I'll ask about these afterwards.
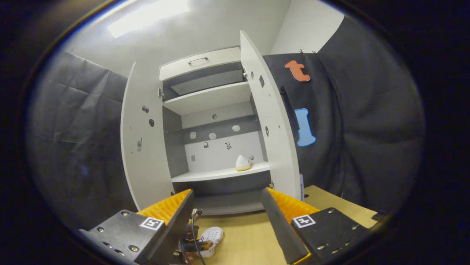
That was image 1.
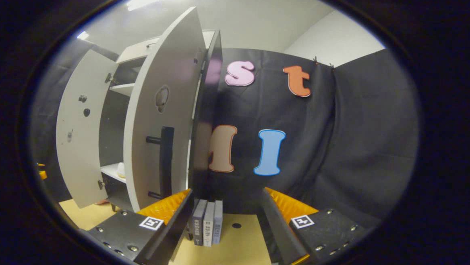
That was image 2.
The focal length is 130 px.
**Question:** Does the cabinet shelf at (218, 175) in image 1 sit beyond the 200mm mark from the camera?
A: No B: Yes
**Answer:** B

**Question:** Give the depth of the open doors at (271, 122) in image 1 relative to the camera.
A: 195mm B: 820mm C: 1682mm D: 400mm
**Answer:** D

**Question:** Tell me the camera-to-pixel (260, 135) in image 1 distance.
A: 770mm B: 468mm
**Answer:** A

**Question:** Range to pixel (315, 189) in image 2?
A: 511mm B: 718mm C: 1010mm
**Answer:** B

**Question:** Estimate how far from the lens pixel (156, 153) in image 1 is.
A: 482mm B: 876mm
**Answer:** A

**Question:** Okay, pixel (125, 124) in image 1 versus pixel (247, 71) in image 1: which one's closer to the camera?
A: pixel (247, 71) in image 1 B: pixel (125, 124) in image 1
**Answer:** B

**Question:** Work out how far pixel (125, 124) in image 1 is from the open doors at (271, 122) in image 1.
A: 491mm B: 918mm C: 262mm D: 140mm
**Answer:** A

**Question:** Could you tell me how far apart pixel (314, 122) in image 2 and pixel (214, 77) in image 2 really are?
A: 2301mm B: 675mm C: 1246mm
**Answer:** B

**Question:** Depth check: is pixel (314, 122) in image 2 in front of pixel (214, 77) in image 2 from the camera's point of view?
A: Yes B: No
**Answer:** B

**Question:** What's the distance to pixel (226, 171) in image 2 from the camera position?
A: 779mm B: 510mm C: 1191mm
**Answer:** A

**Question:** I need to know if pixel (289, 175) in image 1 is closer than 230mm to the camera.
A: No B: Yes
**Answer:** A

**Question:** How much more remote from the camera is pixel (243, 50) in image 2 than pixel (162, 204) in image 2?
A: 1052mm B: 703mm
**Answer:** B

